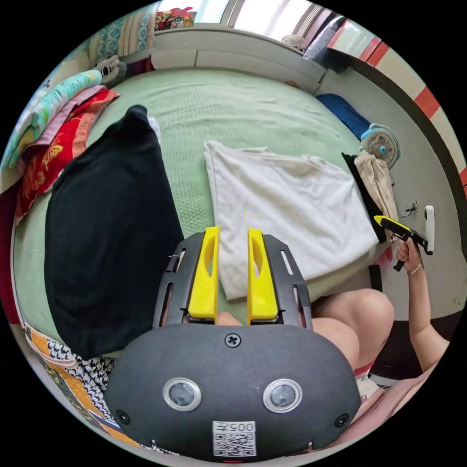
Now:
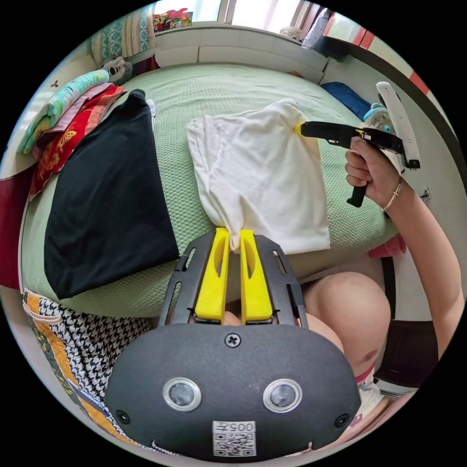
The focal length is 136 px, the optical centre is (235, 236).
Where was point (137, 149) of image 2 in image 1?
[149, 194]
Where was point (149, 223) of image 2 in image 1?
hidden
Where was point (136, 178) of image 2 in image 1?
[154, 235]
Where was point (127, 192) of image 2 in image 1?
[146, 252]
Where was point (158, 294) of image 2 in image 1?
hidden
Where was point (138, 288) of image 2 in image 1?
hidden
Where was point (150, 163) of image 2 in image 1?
[169, 217]
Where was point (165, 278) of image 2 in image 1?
hidden
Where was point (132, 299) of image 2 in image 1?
hidden
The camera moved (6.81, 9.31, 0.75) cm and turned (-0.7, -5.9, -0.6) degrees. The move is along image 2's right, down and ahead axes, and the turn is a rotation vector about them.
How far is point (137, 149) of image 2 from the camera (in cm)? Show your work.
Match in image 1: (149, 194)
Lens distortion: too large to triangulate
Estimated depth ≈ 17.9 cm
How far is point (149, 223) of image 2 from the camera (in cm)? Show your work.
Match in image 1: hidden, so can't triangulate
Estimated depth ≈ 19.0 cm
